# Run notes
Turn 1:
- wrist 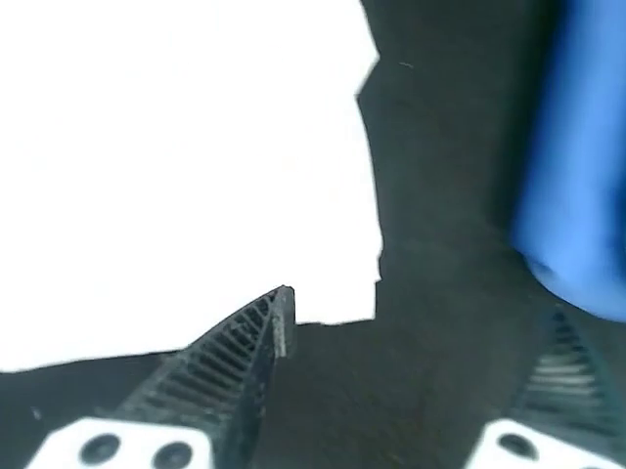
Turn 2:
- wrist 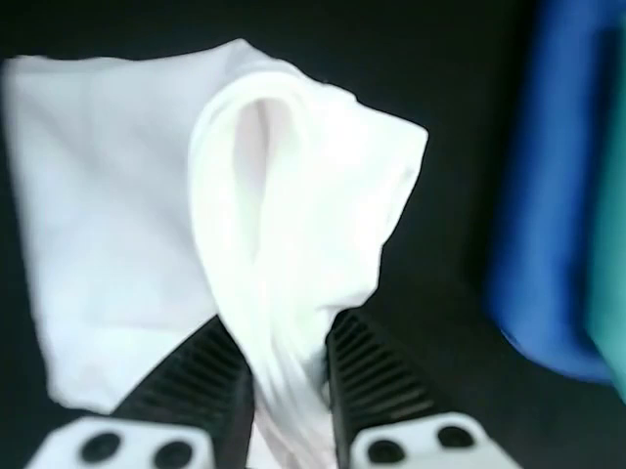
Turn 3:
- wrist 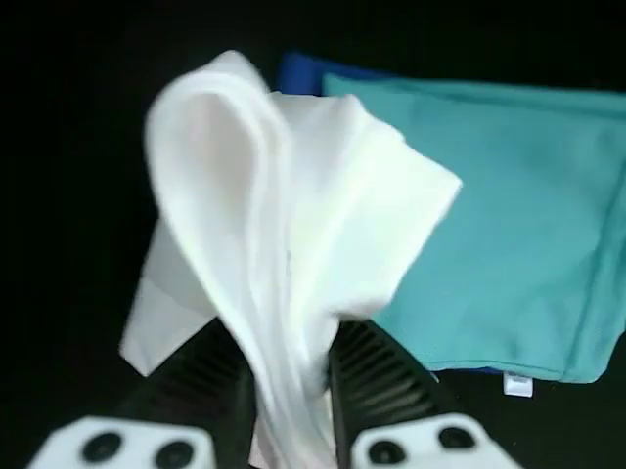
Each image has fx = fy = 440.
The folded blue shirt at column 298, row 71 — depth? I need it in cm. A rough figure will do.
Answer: 23
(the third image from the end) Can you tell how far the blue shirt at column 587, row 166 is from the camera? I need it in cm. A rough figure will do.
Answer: 16
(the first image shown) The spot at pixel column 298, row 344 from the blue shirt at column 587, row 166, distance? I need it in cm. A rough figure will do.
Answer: 14
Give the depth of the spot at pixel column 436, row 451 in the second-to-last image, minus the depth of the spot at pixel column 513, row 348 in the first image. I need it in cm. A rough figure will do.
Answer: -12
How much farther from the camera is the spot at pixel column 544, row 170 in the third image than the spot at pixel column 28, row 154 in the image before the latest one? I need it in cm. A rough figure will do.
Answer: 6
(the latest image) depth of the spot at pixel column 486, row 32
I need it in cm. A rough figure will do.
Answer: 24
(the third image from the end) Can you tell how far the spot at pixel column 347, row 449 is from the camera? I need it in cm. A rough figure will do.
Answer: 22
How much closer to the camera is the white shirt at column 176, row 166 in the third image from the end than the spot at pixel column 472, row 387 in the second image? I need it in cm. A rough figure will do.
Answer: 4
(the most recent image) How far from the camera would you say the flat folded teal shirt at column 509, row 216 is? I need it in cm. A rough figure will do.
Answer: 25
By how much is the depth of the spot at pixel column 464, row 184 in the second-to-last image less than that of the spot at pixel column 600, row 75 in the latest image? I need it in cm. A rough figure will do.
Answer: 5
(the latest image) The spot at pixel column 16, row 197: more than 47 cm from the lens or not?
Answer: No.
